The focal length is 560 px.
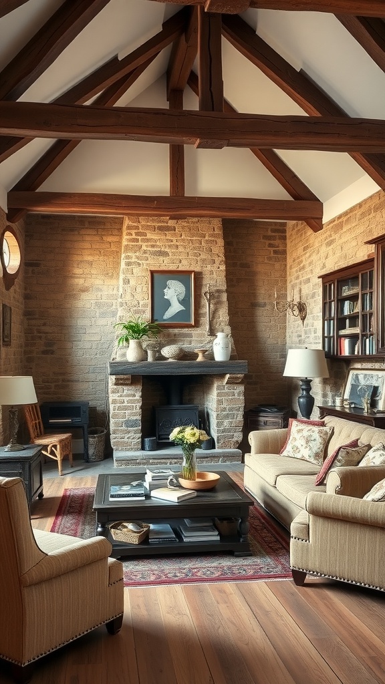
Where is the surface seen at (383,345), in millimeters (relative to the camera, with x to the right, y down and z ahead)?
(1881, 30, 5535)

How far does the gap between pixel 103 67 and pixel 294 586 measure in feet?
16.9

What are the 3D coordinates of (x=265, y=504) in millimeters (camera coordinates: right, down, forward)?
(654, 1469, 5066)

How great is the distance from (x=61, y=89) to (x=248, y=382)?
4986 millimetres

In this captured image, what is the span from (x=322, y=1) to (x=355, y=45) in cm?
172

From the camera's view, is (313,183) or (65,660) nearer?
(65,660)

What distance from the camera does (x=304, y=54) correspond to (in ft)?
18.0

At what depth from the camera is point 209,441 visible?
764 centimetres

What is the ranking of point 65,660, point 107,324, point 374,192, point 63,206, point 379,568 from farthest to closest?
point 107,324 → point 63,206 → point 374,192 → point 379,568 → point 65,660

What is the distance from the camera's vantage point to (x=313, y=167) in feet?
22.8

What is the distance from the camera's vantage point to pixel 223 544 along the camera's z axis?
162 inches

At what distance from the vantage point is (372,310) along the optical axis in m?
5.85

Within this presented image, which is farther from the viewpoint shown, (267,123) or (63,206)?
(63,206)

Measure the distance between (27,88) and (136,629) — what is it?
4.05 meters

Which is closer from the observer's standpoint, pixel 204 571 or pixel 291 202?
pixel 204 571

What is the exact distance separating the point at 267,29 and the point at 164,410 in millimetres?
4783

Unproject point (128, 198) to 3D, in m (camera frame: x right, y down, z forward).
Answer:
(-0.82, -1.83, 7.18)

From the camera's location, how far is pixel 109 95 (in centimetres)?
642

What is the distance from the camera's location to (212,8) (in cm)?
335

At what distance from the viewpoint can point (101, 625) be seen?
3.02 meters

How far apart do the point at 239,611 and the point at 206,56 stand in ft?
14.2

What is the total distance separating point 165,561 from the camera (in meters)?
4.00

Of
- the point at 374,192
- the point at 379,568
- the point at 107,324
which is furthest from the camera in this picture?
the point at 107,324
